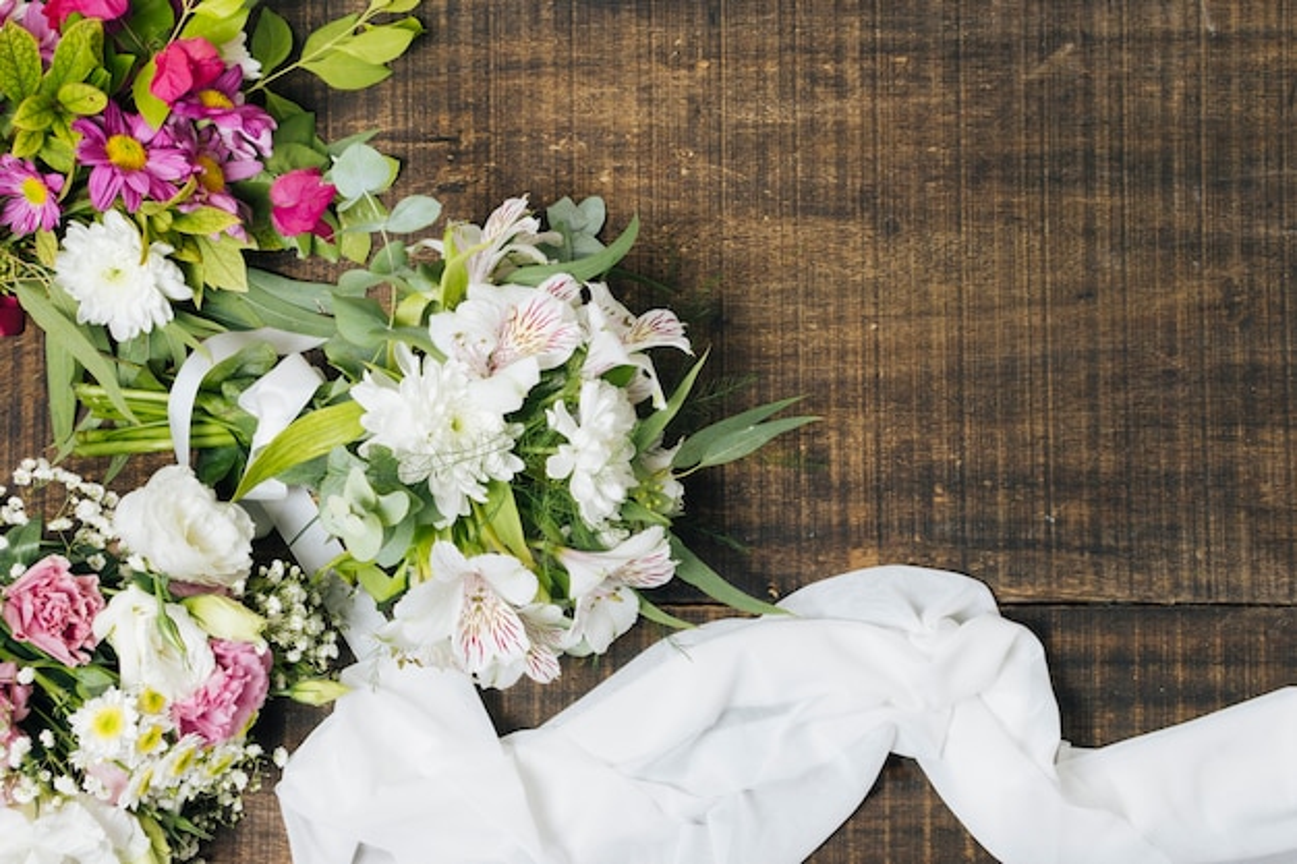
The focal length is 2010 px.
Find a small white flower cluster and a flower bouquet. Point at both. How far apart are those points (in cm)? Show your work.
Small white flower cluster: pixel (293, 620), depth ≈ 91.6 cm
Flower bouquet: pixel (483, 442), depth ≈ 84.9 cm
Gap across the image ≈ 12.3 cm
Depth gap = 91.6 - 84.9 = 6.7 cm
Total distance = √(gap across the image² + depth gap²) = √(12.3² + 6.7²) = 14.0 cm
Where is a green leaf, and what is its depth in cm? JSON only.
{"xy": [73, 349], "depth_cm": 90.9}
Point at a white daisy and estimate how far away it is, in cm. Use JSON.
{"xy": [119, 276], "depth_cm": 90.7}
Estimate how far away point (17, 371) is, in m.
0.965
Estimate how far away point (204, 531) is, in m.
0.890
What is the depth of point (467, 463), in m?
0.850
